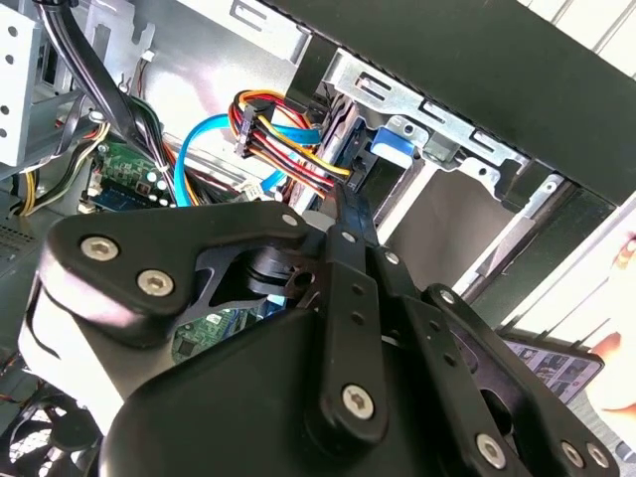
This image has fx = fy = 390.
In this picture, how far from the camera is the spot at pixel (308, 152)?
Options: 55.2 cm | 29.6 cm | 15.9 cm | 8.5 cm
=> 15.9 cm
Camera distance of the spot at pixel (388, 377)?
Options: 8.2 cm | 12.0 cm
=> 8.2 cm
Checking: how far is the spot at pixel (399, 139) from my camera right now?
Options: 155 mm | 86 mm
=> 155 mm
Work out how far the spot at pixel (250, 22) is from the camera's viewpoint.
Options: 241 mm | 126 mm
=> 126 mm
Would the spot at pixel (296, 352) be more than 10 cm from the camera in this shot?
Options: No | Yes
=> No
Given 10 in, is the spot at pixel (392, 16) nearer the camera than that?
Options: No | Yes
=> Yes
